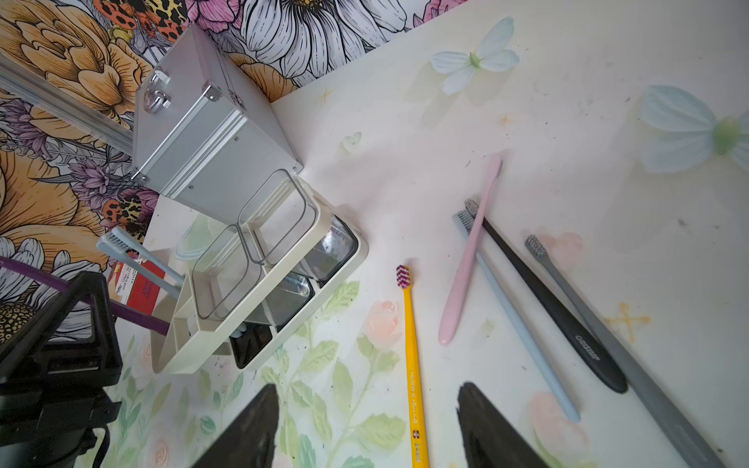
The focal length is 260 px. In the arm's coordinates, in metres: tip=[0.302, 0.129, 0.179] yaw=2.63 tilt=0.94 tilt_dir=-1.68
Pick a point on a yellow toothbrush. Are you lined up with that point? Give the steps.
Yellow toothbrush: at (412, 344)
Going straight down, the gripper lands at: (460, 371)
Offset right in the picture ≈ -0.043 m
Offset up in the picture ≈ 0.022 m
Picture right, in the arm's axes = (cos(yaw), sin(yaw)) = (cos(2.63), sin(2.63)) = (-0.872, 0.490)
Picture up, in the arm's axes = (-sin(yaw), cos(yaw)) = (-0.490, -0.872)
Move = offset right · picture right + offset up · picture up = -0.043 · (-0.872, 0.490) + 0.022 · (-0.490, -0.872) = (0.027, -0.040) m
New position = tip + move = (0.302, 0.129) + (0.027, -0.040) = (0.329, 0.089) m
Length of the move = √(0.027² + (-0.040)²) = 0.048 m
Lined up (within 0.02 m)? 0.048 ≥ 0.02, so no
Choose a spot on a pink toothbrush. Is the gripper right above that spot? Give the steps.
Pink toothbrush: at (466, 263)
Going straight down, the gripper lands at: (460, 371)
Offset right in the picture ≈ 0.018 m
Offset up in the picture ≈ 0.091 m
Picture right, in the arm's axes = (cos(yaw), sin(yaw)) = (cos(2.63), sin(2.63)) = (-0.872, 0.490)
Picture up, in the arm's axes = (-sin(yaw), cos(yaw)) = (-0.490, -0.872)
Move = offset right · picture right + offset up · picture up = 0.018 · (-0.872, 0.490) + 0.091 · (-0.490, -0.872) = (-0.060, -0.071) m
New position = tip + move = (0.302, 0.129) + (-0.060, -0.071) = (0.242, 0.058) m
Length of the move = √((-0.060)² + (-0.071)²) = 0.093 m
Lined up (within 0.02 m)? 0.093 ≥ 0.02, so no
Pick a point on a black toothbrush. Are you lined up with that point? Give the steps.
Black toothbrush: at (559, 316)
Going straight down, the gripper lands at: (460, 371)
Offset right in the picture ≈ 0.084 m
Offset up in the picture ≈ 0.041 m
Picture right, in the arm's axes = (cos(yaw), sin(yaw)) = (cos(2.63), sin(2.63)) = (-0.872, 0.490)
Picture up, in the arm's axes = (-sin(yaw), cos(yaw)) = (-0.490, -0.872)
Move = offset right · picture right + offset up · picture up = 0.084 · (-0.872, 0.490) + 0.041 · (-0.490, -0.872) = (-0.093, 0.005) m
New position = tip + move = (0.302, 0.129) + (-0.093, 0.005) = (0.209, 0.134) m
Length of the move = √((-0.093)² + 0.005²) = 0.093 m
Lined up (within 0.02 m)? 0.093 ≥ 0.02, so no
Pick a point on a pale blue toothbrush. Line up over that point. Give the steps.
Pale blue toothbrush: at (151, 275)
Going straight down, the gripper lands at: (460, 371)
Offset right in the picture ≈ -0.275 m
Offset up in the picture ≈ 0.082 m
Picture right, in the arm's axes = (cos(yaw), sin(yaw)) = (cos(2.63), sin(2.63)) = (-0.872, 0.490)
Picture up, in the arm's axes = (-sin(yaw), cos(yaw)) = (-0.490, -0.872)
Move = offset right · picture right + offset up · picture up = -0.275 · (-0.872, 0.490) + 0.082 · (-0.490, -0.872) = (0.200, -0.206) m
New position = tip + move = (0.302, 0.129) + (0.200, -0.206) = (0.502, -0.077) m
Length of the move = √(0.200² + (-0.206)²) = 0.287 m
Lined up already (within 0.02 m)? 0.287 ≥ 0.02, so no
